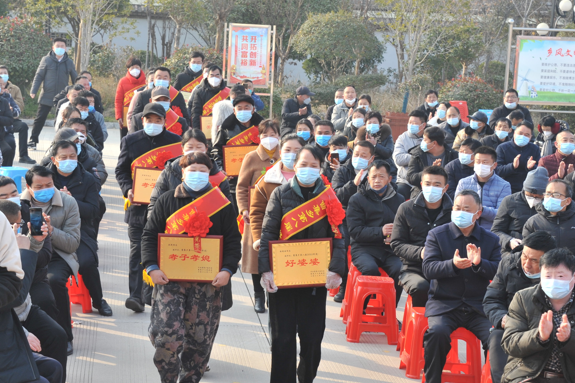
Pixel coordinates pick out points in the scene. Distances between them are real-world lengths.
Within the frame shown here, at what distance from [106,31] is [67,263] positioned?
54.5 ft

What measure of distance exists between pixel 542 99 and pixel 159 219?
13184 mm

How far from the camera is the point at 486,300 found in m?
5.31

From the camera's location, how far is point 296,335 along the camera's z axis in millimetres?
5912

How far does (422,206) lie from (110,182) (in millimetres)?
7330

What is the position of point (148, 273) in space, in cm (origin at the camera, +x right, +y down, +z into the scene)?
(-97, 57, 527)

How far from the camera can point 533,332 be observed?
4323 millimetres

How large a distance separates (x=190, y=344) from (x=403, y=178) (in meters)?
4.74

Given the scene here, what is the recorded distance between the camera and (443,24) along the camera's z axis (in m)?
19.8

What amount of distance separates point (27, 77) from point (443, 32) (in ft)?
34.8

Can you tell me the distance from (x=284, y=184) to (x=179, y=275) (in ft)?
3.31

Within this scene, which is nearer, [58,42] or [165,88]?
[165,88]

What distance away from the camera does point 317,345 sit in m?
5.51

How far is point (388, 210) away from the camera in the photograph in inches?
289

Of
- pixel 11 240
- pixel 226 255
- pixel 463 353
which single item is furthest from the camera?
pixel 463 353

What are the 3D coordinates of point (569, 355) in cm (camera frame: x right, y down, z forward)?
(161, 94, 438)

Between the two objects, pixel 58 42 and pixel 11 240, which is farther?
pixel 58 42

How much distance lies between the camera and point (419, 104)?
19193 mm

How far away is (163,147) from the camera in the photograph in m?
7.65

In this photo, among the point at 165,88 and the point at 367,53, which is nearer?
the point at 165,88

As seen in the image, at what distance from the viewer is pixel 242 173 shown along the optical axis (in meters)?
7.52

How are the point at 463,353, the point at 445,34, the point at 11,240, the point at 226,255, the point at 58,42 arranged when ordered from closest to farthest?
the point at 11,240 → the point at 226,255 → the point at 463,353 → the point at 58,42 → the point at 445,34

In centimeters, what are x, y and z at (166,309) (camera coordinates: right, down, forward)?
(-84, 82, 529)
